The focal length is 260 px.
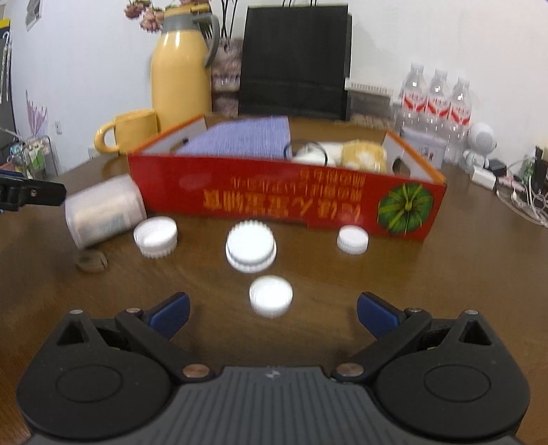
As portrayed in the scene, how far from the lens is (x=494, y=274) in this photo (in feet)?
0.677

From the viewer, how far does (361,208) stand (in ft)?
0.782

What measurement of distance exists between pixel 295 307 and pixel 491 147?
2.047 ft

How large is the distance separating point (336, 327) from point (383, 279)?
0.219 feet

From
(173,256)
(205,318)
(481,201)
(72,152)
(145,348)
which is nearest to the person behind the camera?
(145,348)

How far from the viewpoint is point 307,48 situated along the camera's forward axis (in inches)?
19.01

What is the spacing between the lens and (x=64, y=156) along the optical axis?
1.216 m

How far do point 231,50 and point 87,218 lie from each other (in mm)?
542

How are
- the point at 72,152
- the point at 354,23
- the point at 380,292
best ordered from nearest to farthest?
1. the point at 380,292
2. the point at 354,23
3. the point at 72,152

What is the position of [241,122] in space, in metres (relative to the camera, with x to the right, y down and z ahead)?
(-0.044, -0.138, 0.341)

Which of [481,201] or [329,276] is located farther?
[481,201]

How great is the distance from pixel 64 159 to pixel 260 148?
5.331 feet

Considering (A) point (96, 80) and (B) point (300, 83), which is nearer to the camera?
(B) point (300, 83)

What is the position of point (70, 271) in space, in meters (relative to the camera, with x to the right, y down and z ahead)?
(-0.190, 0.044, 0.188)

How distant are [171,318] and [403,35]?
2.339 ft

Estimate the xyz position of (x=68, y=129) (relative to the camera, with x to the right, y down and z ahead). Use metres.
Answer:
(-1.170, -0.541, 1.094)

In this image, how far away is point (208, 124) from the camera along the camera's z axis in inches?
17.02

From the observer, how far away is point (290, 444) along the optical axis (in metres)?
0.033

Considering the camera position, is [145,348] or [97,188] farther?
[97,188]

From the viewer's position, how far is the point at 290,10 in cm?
45.3

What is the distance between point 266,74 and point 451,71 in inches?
18.19

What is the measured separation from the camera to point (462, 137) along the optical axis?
1.622 feet

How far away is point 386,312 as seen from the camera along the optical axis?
100 millimetres
